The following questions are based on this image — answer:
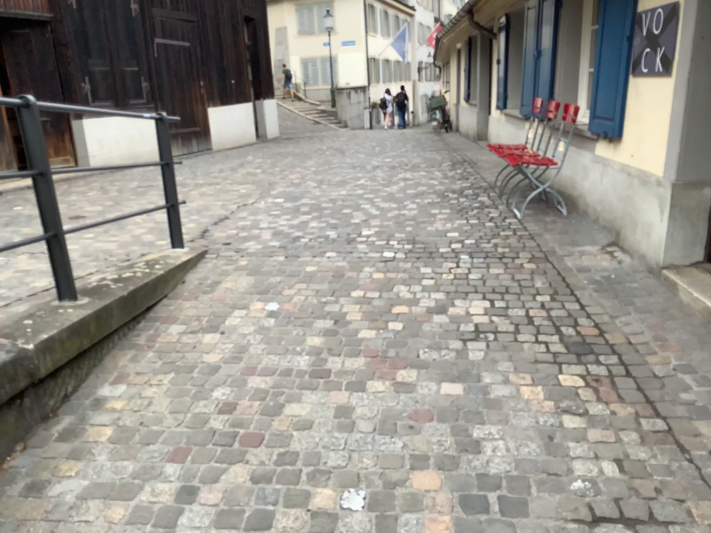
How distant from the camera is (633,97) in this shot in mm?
3689

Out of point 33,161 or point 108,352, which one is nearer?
point 33,161

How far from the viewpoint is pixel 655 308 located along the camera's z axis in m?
3.11

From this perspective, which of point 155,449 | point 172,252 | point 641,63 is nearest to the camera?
point 155,449

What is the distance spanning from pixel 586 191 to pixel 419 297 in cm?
196

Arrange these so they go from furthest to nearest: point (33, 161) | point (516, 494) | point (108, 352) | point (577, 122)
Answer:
point (577, 122) > point (108, 352) > point (33, 161) > point (516, 494)

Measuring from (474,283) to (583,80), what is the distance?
6.79 ft

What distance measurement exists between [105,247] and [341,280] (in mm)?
2027

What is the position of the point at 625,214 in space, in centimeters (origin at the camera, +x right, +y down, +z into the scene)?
(180, -35, 380)

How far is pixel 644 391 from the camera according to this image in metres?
2.43

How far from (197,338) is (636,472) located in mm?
2124

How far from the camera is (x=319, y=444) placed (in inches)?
87.4

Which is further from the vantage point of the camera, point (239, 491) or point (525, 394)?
point (525, 394)

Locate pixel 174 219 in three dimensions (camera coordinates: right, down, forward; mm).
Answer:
(-1289, -351, 4289)

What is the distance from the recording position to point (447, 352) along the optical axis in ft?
9.29

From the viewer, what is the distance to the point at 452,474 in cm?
203

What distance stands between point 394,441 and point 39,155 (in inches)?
80.9

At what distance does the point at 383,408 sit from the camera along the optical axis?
7.95 feet

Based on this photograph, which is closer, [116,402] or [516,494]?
[516,494]

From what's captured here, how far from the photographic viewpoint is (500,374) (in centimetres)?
262

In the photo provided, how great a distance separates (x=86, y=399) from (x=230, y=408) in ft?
2.21

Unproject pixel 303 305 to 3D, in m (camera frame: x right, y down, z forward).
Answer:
(-0.28, 0.23, 3.44)

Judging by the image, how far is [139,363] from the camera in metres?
2.86
